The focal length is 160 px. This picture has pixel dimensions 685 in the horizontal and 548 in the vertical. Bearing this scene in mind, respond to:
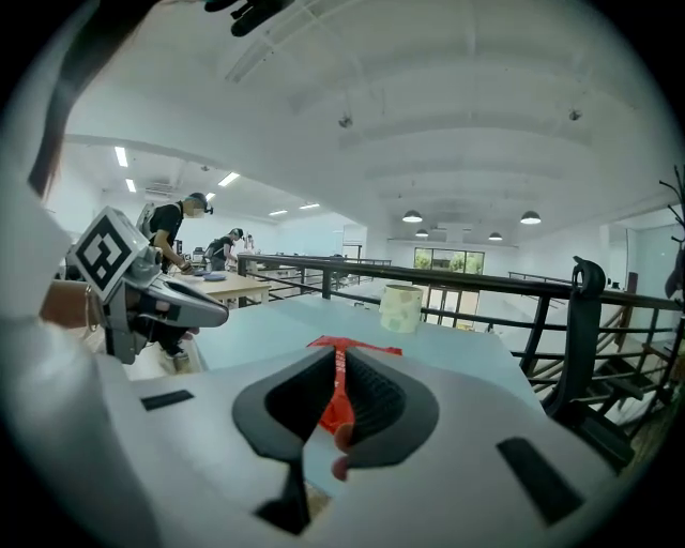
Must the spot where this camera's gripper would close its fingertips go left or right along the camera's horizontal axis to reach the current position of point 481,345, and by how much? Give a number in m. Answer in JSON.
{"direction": "right", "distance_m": 0.576}

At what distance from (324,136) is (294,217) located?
3766 mm

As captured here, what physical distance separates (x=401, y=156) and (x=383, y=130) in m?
0.941

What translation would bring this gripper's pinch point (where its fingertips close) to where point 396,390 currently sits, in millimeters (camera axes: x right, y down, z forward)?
(31, 1, -49)

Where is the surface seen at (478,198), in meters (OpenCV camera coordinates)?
(4.486, -2.200, 3.996)

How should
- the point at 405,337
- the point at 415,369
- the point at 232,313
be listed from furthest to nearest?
the point at 232,313
the point at 405,337
the point at 415,369

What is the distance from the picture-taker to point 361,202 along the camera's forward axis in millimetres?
4707

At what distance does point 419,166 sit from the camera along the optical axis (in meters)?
3.492

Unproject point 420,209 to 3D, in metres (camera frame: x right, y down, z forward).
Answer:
(3.076, -2.211, 5.626)

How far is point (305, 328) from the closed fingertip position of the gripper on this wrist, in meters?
0.578

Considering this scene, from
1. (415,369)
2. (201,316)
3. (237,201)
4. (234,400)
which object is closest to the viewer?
(234,400)

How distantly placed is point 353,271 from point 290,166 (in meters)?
2.455

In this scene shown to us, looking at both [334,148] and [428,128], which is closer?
[428,128]

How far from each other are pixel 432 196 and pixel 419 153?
201.6 centimetres

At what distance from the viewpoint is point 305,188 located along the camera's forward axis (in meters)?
2.883

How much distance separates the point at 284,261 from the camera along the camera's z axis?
148.3 cm

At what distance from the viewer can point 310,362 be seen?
0.264ft

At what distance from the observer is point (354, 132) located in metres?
2.771

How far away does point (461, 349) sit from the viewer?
0.472 m

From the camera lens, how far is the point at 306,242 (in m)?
5.834

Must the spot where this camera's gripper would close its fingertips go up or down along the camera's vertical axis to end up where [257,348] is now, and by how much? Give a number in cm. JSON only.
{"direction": "down", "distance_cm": 20.7}

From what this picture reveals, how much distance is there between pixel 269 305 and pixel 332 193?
3.345m

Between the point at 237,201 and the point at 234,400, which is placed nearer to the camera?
the point at 234,400

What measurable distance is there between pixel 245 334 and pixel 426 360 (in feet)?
2.054

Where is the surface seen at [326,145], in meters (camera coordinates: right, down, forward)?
(-0.296, -2.651, 2.998)

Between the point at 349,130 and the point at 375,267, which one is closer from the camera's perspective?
the point at 375,267

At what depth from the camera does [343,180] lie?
375.5 centimetres
